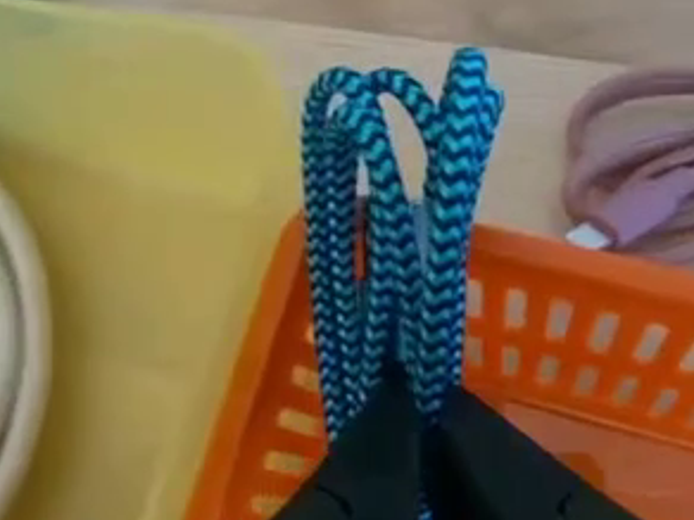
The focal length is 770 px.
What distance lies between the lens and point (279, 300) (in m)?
0.113

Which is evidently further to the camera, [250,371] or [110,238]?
[110,238]

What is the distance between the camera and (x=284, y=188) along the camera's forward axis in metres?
0.180

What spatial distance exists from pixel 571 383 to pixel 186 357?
0.087m

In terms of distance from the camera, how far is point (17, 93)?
18.4 cm

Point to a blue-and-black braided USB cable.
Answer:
[400, 195]

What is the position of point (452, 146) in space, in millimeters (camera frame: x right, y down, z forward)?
(13, -13, 93)

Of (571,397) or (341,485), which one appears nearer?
(341,485)

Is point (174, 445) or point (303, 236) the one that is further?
point (174, 445)

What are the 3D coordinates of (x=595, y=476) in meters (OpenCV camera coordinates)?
(0.048, 0.042, 0.149)

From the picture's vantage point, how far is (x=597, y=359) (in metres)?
0.128

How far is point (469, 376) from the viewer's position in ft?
0.490

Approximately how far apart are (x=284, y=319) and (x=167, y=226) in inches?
3.35

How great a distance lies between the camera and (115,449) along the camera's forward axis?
0.574 feet

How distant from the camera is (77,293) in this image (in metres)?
0.188

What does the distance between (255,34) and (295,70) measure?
16mm

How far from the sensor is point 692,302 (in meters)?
0.102

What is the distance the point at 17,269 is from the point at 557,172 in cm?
12.4
